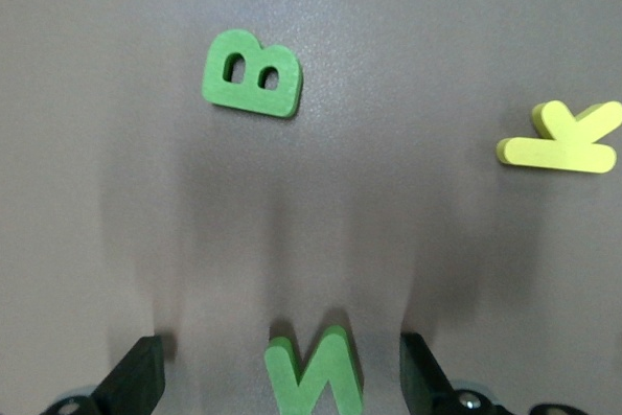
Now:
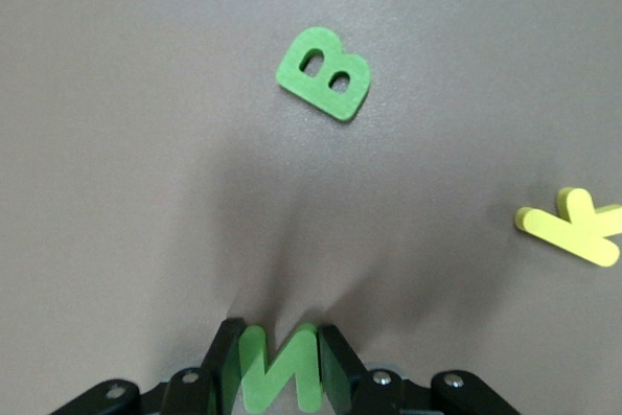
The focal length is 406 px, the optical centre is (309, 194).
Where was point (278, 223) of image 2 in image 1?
[260, 241]
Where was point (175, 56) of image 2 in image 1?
[99, 111]
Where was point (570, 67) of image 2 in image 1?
out of view
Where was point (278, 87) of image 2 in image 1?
[211, 106]
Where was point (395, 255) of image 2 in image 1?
[388, 233]
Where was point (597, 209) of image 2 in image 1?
[577, 116]
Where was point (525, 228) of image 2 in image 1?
[510, 161]
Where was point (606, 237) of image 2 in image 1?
[596, 142]
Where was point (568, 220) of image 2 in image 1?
[550, 137]
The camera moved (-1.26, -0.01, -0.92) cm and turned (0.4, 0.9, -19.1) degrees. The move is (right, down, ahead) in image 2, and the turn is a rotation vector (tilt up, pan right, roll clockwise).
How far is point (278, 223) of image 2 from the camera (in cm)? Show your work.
Same point in image 1: (260, 241)
Lens distortion: small
Without the rotation = (260, 241) rotated by (-0.4, -0.9, 19.1) degrees = (240, 224)
Disparity in x = 240 - 278 = -38 px
Pixels from centre = 240 - 309 = -69 px
Depth = (focal length * move right - pixels from centre * move ahead) / disparity = (406 * (-1.26) - (-69) * (-0.92)) / (-38) = (-511.56 - 63.48) / (-38) = -575.04 / (-38) = 15.1 cm
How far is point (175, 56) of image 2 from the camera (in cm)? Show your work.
Same point in image 1: (99, 111)
Lens distortion: small
Without the rotation = (99, 111) rotated by (-0.4, -0.9, 19.1) degrees = (130, 48)
Disparity in x = 130 - 175 = -45 px
Pixels from centre = 130 - 309 = -179 px
Depth = (focal length * move right - pixels from centre * move ahead) / disparity = (406 * (-1.26) - (-179) * (-0.92)) / (-45) = (-511.56 - 164.68) / (-45) = -676.24 / (-45) = 15.0 cm
